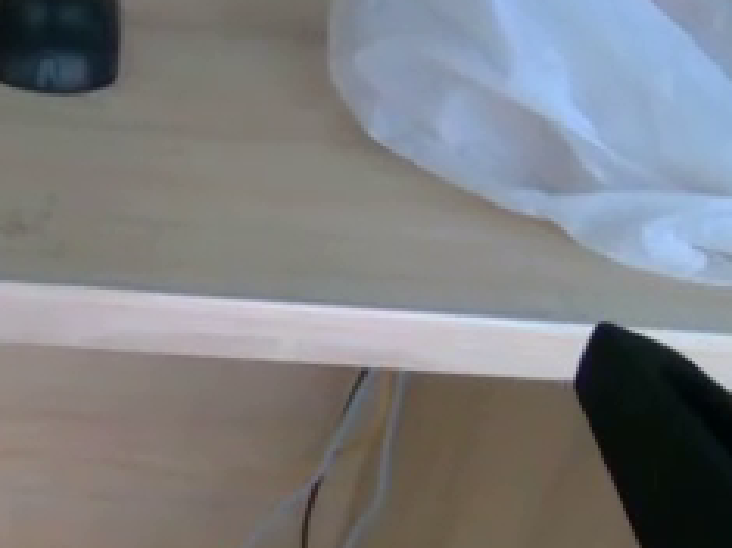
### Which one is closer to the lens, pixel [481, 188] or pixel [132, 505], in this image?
pixel [481, 188]

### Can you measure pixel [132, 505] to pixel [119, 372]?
about 14.3 centimetres

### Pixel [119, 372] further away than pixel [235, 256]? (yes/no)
yes

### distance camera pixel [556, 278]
about 29.9 centimetres

